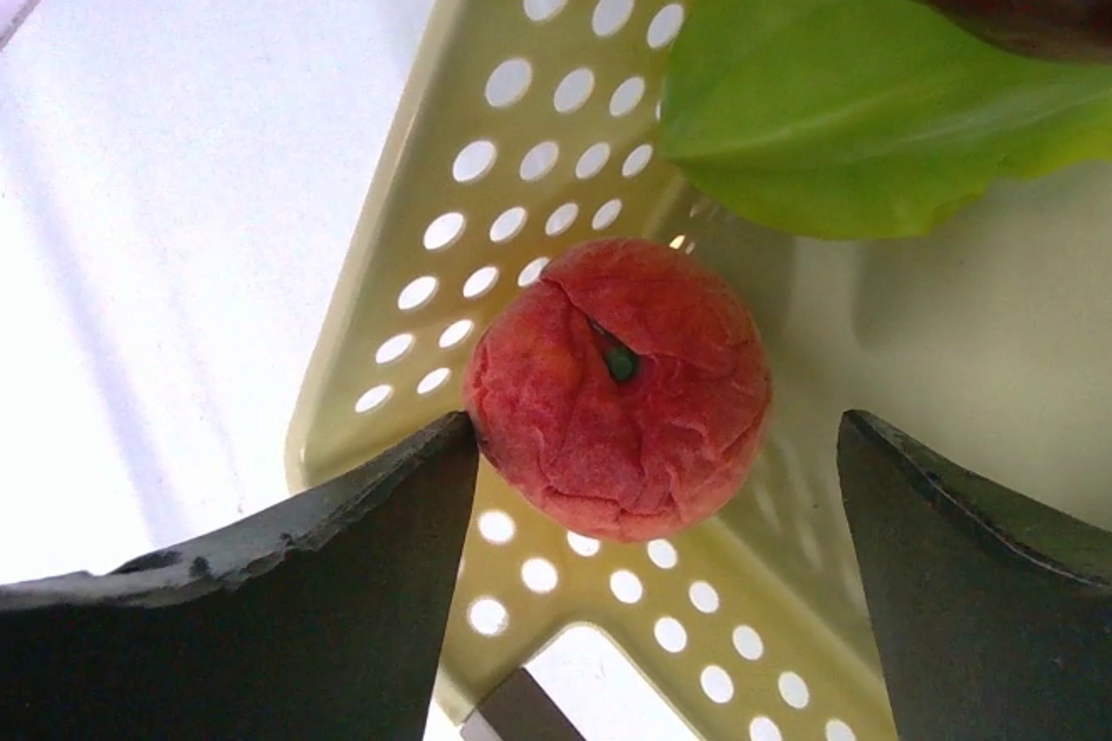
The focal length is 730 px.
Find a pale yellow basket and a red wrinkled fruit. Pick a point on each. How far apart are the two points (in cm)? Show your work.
Pale yellow basket: at (496, 155), depth ≈ 12.3 cm
Red wrinkled fruit: at (618, 387), depth ≈ 13.2 cm
Offset in the image plane ≈ 4.5 cm
Depth offset = 13.2 - 12.3 = 0.9 cm
Total distance = √(offset in the image plane² + depth offset²) = √(4.5² + 0.9²) = 4.6 cm
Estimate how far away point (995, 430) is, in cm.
15.3
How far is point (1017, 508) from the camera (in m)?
0.091
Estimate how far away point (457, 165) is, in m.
0.119
